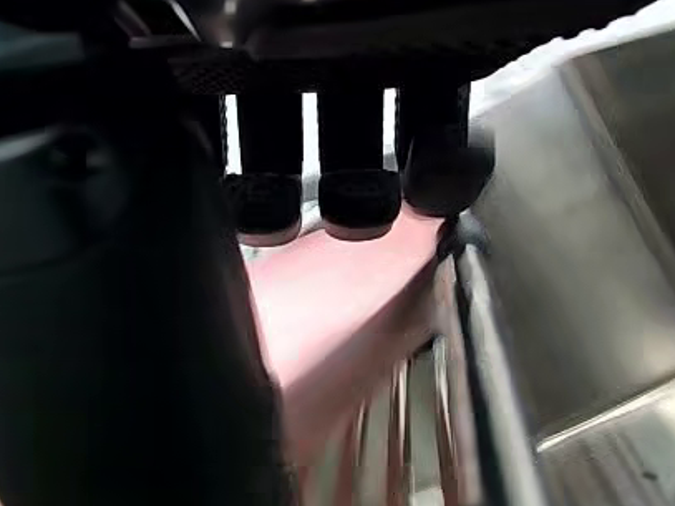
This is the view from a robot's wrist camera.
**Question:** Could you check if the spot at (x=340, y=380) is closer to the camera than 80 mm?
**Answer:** Nope.

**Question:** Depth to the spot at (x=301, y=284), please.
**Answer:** 180 mm.

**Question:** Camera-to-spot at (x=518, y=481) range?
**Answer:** 72 mm.

